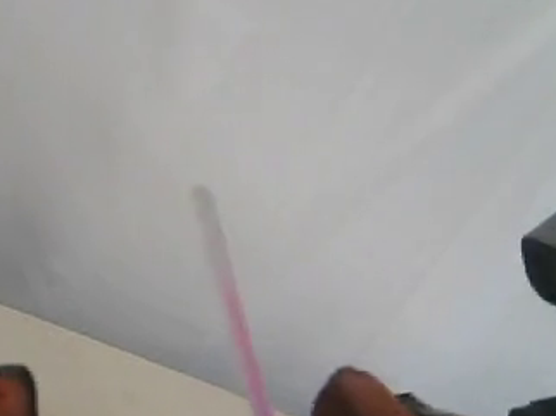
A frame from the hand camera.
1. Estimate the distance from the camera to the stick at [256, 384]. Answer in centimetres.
117.7 cm
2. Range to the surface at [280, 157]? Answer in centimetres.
104.6 cm
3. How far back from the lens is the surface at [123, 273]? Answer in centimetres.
100.8 cm
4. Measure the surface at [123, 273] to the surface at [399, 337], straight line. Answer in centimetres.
45.6 cm
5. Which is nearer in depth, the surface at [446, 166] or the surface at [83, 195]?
the surface at [83, 195]
